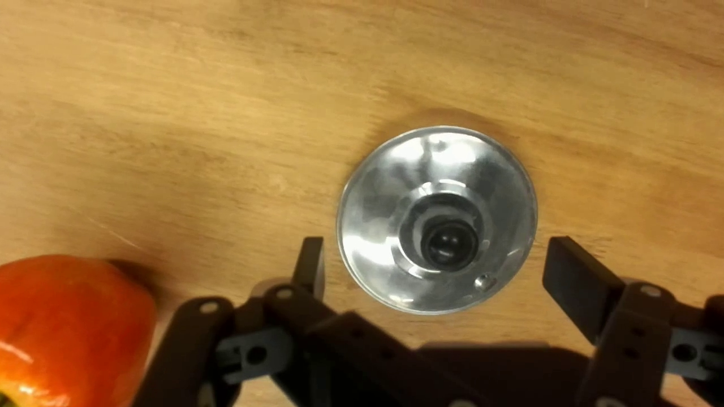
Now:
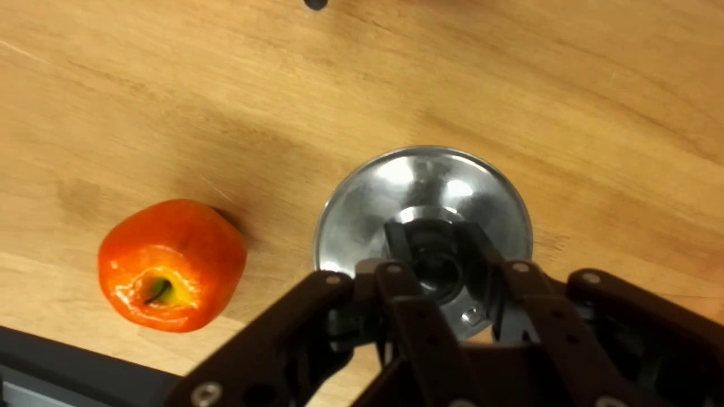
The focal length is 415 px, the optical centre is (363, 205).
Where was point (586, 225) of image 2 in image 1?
[632, 220]
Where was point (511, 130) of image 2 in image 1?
[512, 100]
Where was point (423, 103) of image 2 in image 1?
[384, 76]
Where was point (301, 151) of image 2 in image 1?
[223, 165]
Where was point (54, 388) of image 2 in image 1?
out of view
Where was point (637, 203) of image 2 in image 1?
[698, 180]
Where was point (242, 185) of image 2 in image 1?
[149, 223]
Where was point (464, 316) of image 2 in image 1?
moved
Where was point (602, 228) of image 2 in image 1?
[654, 220]
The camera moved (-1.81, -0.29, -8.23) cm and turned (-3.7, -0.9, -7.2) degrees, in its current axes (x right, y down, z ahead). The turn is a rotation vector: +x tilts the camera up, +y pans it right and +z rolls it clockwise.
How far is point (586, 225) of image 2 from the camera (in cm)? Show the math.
Same point in image 1: (632, 220)
Lens distortion: small
Corrected for the turn = (632, 220) rotated by (3.7, 0.9, 7.2) degrees = (638, 228)
Shift in x = 638 - 586 = 52 px
Pixels from centre = 638 - 363 = 275 px
Depth = (focal length * move right - pixels from centre * move ahead) / shift = (415 * (-1.81) - 275 * (-8.23)) / 52 = (-751.15 - (-2263.25)) / 52 = 1512.1 / 52 = 29.1 cm
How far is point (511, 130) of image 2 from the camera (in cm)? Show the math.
Same point in image 1: (512, 100)
Lens distortion: small
Corrected for the turn = (512, 100) rotated by (3.7, 0.9, 7.2) degrees = (536, 91)
Shift in y = 91 - 130 = -39 px
Pixels from centre = 91 - 205 = -114 px
Depth = (focal length * move down - pixels from centre * move ahead) / shift = (415 * (-0.29) - (-114) * (-8.23)) / (-39) = (-120.35 - 938.22) / (-39) = -1058.57 / (-39) = 27.1 cm
